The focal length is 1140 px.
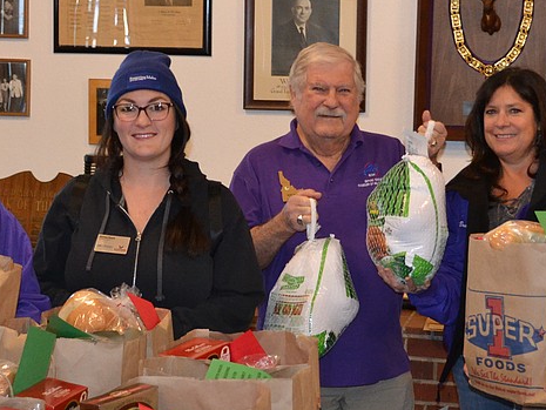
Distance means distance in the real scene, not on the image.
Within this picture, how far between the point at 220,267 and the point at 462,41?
1779 millimetres

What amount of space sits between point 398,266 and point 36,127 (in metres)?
2.18

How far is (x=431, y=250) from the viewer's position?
2.33 metres

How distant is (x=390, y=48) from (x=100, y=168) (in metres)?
1.69

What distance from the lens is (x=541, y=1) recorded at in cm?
374

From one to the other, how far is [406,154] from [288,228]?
307mm

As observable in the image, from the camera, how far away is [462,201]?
260 centimetres

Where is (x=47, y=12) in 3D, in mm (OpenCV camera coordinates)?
(-810, -693, 4105)

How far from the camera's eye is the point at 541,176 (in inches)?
96.0

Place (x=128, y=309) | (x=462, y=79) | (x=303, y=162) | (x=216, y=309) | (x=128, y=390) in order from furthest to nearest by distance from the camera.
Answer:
(x=462, y=79), (x=303, y=162), (x=216, y=309), (x=128, y=309), (x=128, y=390)

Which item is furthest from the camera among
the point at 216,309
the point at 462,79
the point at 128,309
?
the point at 462,79

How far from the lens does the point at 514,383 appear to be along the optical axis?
199cm

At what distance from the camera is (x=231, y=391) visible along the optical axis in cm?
152

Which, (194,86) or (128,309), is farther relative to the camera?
(194,86)

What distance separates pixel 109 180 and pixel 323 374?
0.73m

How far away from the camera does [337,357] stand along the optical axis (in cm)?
273

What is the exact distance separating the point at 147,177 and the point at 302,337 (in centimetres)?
73

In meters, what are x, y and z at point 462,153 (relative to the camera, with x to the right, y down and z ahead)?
(0.65, -0.18, 3.90)

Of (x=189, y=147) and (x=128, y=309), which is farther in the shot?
(x=189, y=147)

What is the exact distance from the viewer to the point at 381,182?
7.91 feet

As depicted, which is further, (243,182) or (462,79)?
(462,79)

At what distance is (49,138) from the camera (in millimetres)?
4145

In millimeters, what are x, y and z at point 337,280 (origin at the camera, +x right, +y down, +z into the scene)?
(135, 156, 2361)
